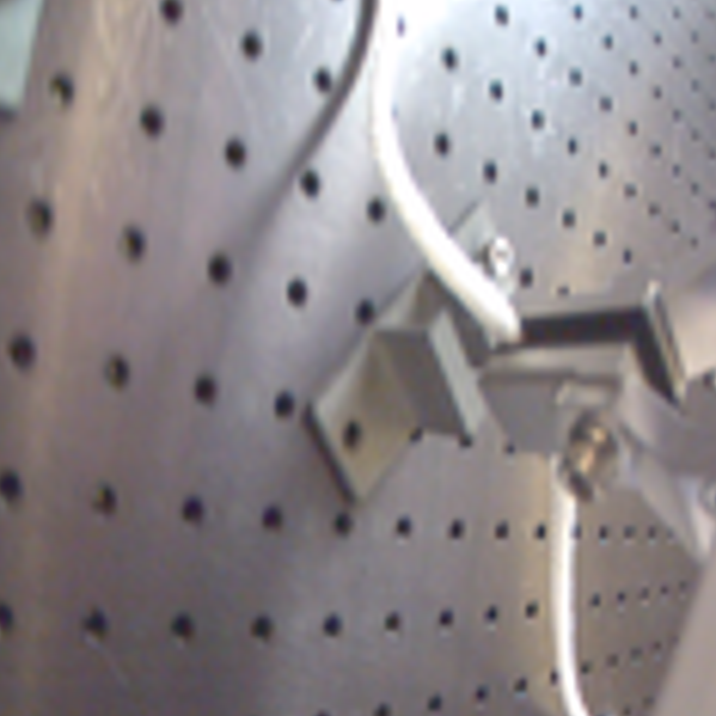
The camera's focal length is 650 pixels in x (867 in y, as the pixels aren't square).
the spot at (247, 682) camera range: 18.1 cm
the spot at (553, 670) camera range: 27.0 cm
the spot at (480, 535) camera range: 23.7 cm
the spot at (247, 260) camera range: 18.0 cm
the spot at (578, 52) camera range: 27.0 cm
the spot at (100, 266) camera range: 15.5 cm
